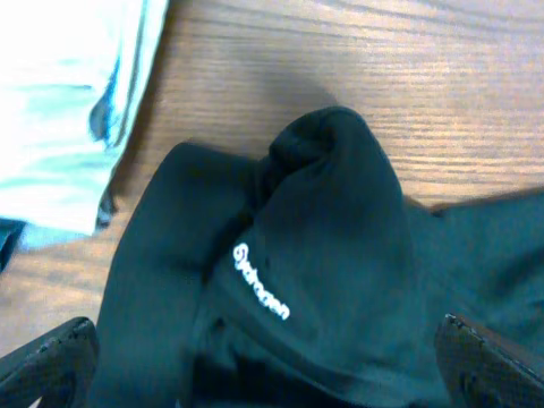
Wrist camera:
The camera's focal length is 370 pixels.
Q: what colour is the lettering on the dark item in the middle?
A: white
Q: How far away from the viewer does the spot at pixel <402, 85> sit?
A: About 284 millimetres.
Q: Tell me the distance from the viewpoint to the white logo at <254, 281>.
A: About 217 millimetres.
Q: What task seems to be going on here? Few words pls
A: handling or folding cloth
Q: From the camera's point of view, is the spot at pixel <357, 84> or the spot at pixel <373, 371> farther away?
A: The spot at pixel <357, 84>.
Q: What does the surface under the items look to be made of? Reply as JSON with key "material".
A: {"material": "wood"}
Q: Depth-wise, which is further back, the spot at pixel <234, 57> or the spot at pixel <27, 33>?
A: The spot at pixel <234, 57>.
